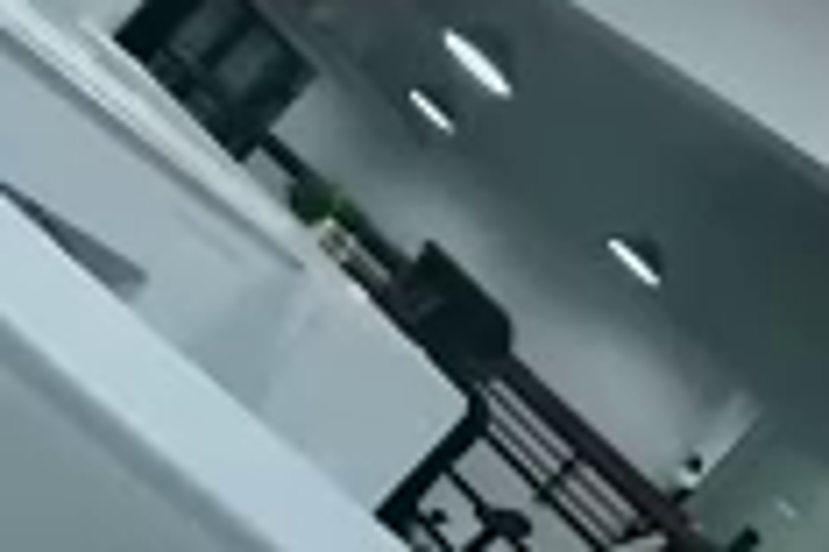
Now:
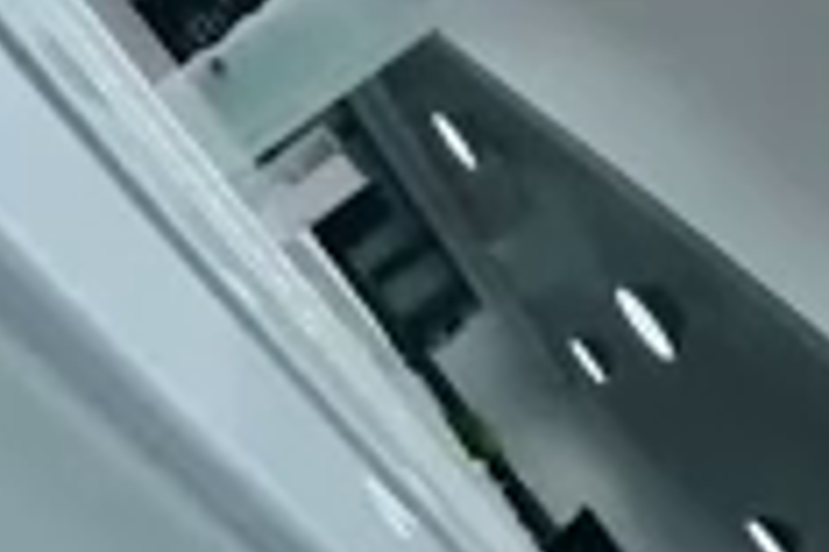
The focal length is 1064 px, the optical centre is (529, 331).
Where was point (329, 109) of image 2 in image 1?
out of view
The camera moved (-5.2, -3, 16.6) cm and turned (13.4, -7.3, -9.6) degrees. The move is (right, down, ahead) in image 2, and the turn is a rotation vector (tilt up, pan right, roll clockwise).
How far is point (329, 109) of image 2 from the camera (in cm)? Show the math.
Same point in image 1: out of view, so can't triangulate
Depth by eye ≈ 594.5 cm
